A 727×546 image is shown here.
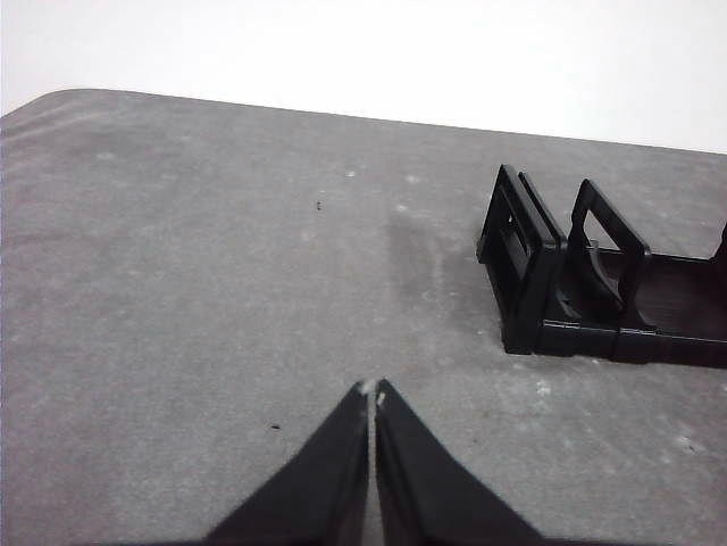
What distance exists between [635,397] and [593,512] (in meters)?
0.092

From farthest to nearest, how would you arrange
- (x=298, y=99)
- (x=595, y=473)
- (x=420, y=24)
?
(x=298, y=99) > (x=420, y=24) > (x=595, y=473)

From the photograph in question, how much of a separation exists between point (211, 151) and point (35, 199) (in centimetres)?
17.6

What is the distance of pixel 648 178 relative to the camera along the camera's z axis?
0.627 m

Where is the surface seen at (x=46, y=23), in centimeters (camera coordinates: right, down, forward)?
(-40.9, -31.3, 64.5)

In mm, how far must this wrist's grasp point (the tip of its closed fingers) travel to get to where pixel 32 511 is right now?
174

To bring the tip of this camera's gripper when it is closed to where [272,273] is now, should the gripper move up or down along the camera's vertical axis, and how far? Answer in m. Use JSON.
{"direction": "up", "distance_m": 0.030}

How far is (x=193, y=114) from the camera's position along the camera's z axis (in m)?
0.641

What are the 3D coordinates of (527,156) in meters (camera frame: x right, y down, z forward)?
(0.195, -0.147, 0.648)

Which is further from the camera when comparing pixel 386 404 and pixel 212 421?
pixel 212 421

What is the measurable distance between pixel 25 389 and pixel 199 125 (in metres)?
0.423

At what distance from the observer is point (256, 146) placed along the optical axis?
0.576 meters

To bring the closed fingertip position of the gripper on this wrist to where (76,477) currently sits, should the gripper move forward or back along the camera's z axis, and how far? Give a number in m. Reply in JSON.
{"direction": "forward", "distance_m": 0.099}

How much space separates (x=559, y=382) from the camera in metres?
0.305

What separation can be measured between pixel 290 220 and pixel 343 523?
37.0cm

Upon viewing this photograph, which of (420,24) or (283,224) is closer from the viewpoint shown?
(283,224)

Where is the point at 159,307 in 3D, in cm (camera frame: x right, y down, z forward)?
(-13.3, 2.1, 32.3)

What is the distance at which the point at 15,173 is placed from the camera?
45.7 cm

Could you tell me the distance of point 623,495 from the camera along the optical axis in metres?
0.244

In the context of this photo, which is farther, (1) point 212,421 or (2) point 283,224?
(2) point 283,224

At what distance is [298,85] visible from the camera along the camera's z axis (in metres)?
0.691

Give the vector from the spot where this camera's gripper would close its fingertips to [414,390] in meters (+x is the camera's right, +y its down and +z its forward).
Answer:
(0.022, 0.036, 0.163)

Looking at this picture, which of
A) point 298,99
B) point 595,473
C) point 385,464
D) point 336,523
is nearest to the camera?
point 336,523

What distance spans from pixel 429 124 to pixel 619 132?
0.269 metres

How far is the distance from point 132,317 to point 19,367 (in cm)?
6.2

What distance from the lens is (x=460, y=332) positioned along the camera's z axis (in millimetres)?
335

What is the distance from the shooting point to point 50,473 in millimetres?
222
